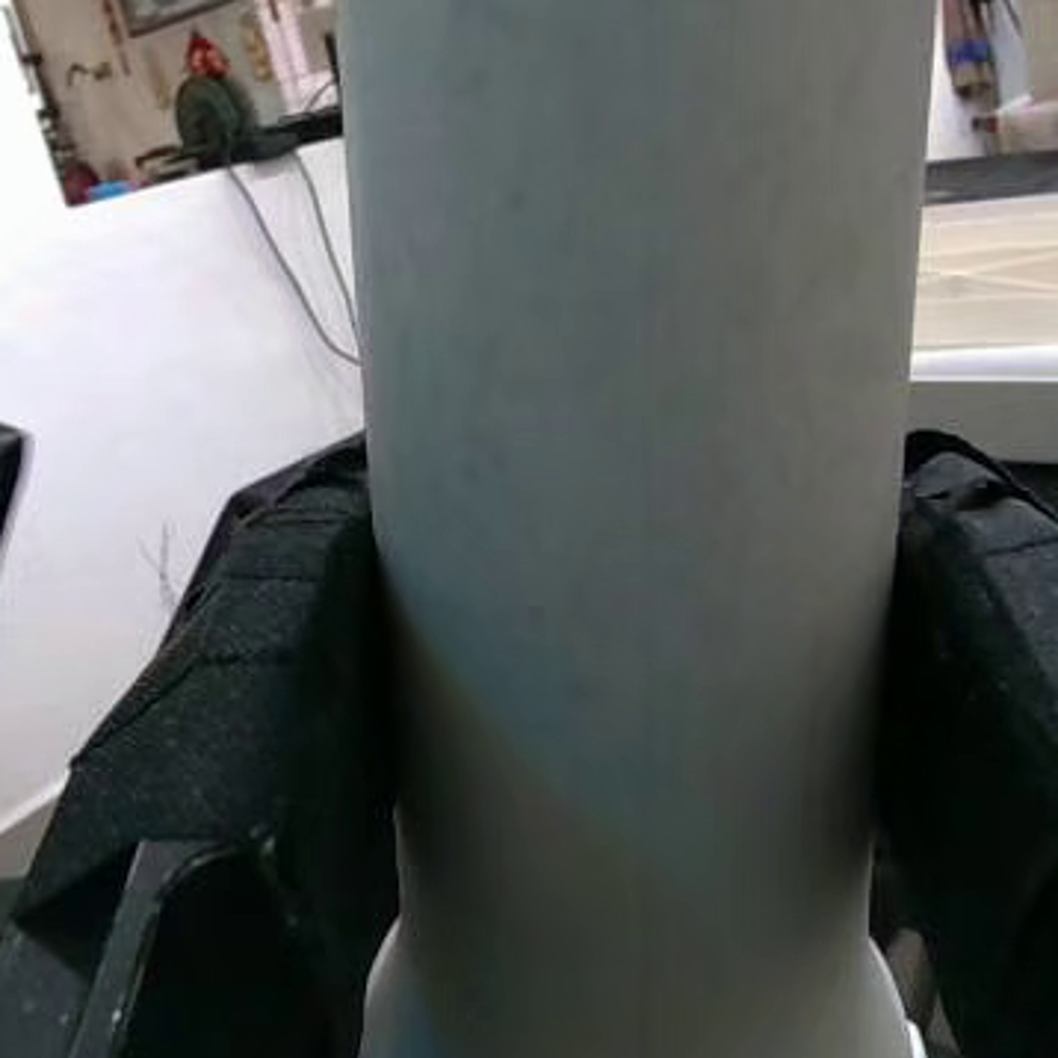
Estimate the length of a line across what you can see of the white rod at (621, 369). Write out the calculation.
True size ≈ 3.2 cm
Endpoints: (367, 369), (905, 369)
Apparent size = 905 − 367 = 538 px
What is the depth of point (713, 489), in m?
0.067
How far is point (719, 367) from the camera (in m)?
0.065
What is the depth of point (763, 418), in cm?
6.6
